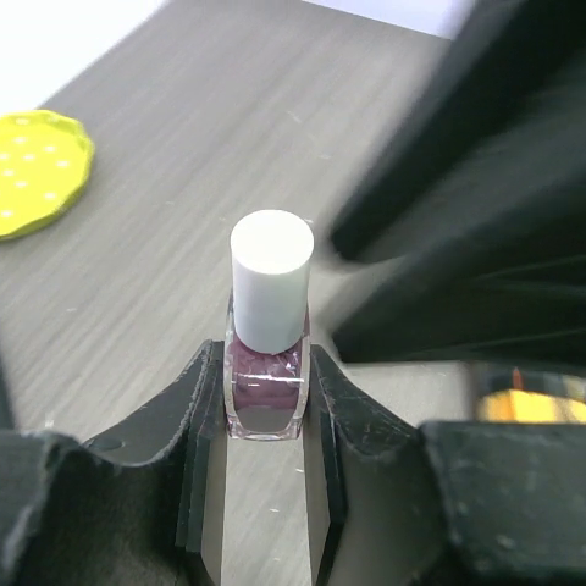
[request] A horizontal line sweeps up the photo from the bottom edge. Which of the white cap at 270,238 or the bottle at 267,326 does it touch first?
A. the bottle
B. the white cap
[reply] A. the bottle
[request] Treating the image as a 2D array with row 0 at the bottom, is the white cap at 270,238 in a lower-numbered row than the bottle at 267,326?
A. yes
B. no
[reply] B. no
